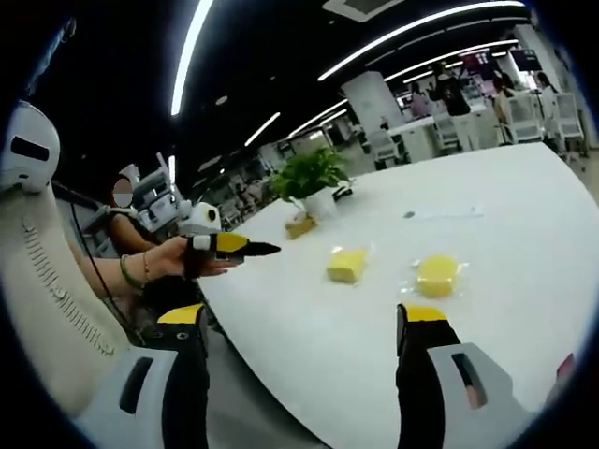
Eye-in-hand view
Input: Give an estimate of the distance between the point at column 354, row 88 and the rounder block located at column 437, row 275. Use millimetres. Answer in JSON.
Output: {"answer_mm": 6046}
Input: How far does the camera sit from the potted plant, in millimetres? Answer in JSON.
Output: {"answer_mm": 824}
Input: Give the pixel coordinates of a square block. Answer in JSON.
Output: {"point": [347, 265]}
